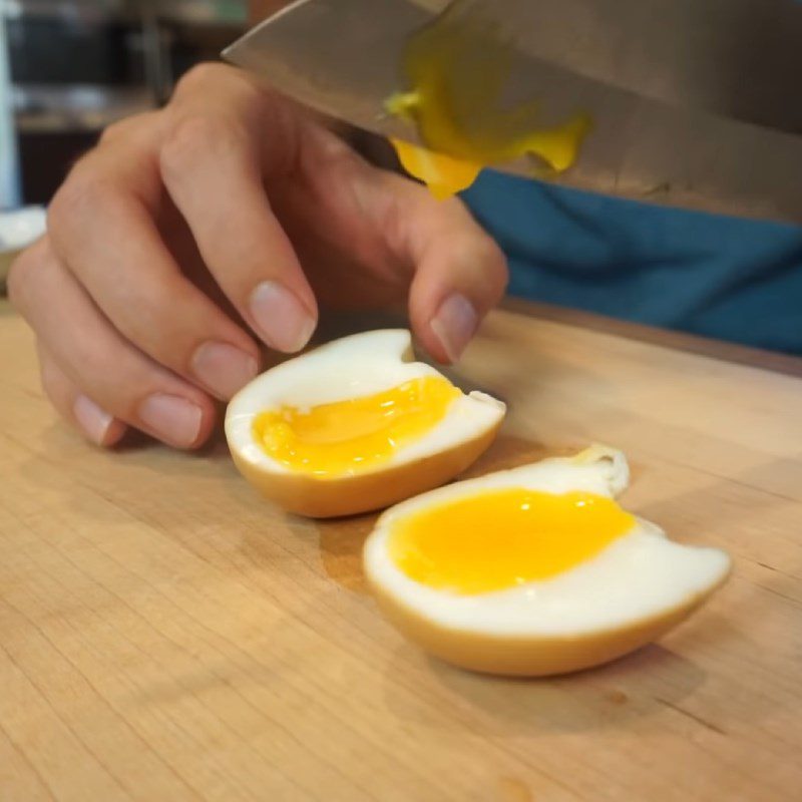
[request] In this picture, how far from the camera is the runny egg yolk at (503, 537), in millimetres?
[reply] The runny egg yolk at (503, 537) lies at roughly 211 mm from the camera.
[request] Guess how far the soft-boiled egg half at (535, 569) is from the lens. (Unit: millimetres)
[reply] From the lens, the soft-boiled egg half at (535, 569) is about 202 mm away.
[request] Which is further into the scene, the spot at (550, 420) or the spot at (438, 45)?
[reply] In terms of distance to the camera, between the spot at (550, 420) and the spot at (438, 45) the larger belongs to the spot at (550, 420).
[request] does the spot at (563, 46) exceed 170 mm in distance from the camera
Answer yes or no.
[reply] Yes.
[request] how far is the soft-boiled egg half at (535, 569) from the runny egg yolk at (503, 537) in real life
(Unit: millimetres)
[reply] distance from the runny egg yolk at (503, 537) to the soft-boiled egg half at (535, 569) is roughly 10 mm
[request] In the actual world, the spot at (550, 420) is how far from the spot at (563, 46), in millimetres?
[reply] The vector from the spot at (550, 420) to the spot at (563, 46) has a length of 87 mm.
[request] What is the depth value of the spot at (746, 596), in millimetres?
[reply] The spot at (746, 596) has a depth from the camera of 215 mm.
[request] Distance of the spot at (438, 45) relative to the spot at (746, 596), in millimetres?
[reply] The 3D distance between the spot at (746, 596) and the spot at (438, 45) comes to 93 mm.
